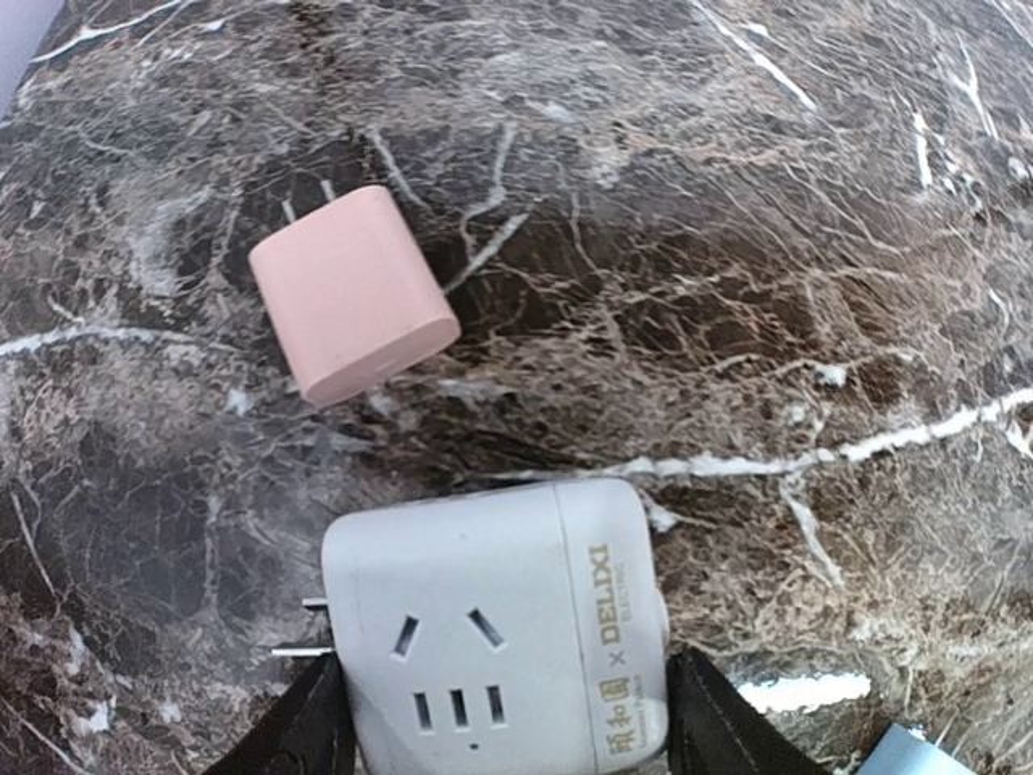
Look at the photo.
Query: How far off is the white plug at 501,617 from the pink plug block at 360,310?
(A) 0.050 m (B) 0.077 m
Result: (B)
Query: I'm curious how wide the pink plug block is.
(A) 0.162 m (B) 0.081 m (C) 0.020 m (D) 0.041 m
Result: (D)
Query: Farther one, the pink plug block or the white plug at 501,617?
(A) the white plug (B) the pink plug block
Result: (B)
